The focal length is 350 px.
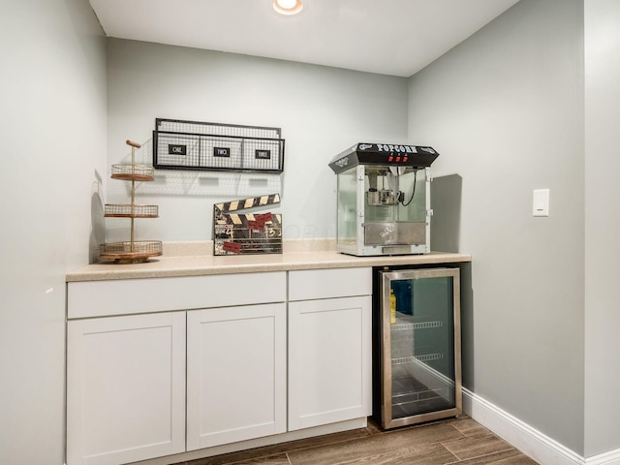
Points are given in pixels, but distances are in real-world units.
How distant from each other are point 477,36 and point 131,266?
230 cm

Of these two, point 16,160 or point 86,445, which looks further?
point 86,445

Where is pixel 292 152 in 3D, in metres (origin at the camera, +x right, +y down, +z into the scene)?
(-0.13, -0.56, 2.45)

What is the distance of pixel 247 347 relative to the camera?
5.60 feet

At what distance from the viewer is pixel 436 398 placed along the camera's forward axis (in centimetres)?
208

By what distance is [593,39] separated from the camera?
58.0 inches

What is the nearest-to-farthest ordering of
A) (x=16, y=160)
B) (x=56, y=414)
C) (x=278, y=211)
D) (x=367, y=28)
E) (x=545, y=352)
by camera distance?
(x=16, y=160) → (x=56, y=414) → (x=545, y=352) → (x=367, y=28) → (x=278, y=211)

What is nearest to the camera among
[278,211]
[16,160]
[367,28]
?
[16,160]

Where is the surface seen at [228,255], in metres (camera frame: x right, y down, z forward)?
(-0.53, 0.15, 2.26)

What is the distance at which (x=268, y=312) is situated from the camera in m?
1.74

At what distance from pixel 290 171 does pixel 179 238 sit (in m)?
0.87

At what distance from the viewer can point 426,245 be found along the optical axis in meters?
2.14

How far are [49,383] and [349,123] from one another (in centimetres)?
227

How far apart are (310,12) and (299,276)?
4.61ft

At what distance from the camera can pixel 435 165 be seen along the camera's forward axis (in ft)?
7.97

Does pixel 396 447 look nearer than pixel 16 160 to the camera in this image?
No

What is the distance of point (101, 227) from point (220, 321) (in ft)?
3.23

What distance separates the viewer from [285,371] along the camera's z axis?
1766mm

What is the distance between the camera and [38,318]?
1.23 m

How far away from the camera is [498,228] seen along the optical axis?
1906 mm

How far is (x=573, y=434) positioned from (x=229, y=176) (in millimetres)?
2254

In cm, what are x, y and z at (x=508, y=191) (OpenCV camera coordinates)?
(105, -22, 184)

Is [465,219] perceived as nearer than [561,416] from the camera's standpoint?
No
